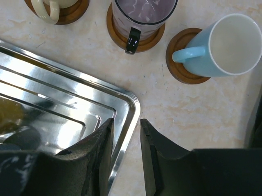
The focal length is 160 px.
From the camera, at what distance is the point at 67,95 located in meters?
0.288

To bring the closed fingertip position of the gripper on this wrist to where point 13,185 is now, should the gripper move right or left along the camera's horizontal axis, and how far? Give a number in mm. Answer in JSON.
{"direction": "left", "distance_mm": 18}

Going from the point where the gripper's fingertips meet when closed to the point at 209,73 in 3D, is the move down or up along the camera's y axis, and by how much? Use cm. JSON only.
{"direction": "up", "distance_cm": 6.0}

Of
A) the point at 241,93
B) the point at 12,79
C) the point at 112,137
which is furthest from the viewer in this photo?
the point at 241,93

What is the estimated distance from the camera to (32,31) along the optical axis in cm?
27.5

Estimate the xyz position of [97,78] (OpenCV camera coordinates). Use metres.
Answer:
(-0.062, -0.039, 0.296)

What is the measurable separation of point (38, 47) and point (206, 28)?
276mm

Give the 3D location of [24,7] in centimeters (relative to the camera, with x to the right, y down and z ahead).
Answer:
(-18.2, -15.7, 27.2)

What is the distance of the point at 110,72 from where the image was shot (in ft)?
0.983

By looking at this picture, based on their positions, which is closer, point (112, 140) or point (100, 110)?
point (112, 140)

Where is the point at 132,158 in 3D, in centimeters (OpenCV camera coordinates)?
(0.4, 11.6, 31.5)

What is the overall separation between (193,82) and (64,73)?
0.795 ft

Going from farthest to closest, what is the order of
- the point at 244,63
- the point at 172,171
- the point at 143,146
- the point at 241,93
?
the point at 241,93 > the point at 244,63 > the point at 143,146 > the point at 172,171

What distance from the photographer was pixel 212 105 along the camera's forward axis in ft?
1.098

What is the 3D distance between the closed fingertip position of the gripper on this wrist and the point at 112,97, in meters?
0.156

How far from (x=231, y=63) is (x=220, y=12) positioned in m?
0.142

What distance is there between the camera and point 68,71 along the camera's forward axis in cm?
28.1

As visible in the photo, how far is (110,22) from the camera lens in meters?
0.285

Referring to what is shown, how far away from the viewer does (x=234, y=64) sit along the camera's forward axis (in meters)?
0.247

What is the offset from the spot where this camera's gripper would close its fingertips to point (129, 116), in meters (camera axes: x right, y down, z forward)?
(0.001, 0.013, 0.156)

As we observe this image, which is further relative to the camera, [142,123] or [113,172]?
[113,172]

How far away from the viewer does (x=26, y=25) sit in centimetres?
27.3

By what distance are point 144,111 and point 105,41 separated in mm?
151

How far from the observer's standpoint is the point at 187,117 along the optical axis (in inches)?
12.90

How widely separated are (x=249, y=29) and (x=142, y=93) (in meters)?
0.190

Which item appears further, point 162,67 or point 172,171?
point 162,67

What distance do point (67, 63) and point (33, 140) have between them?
5.93 inches
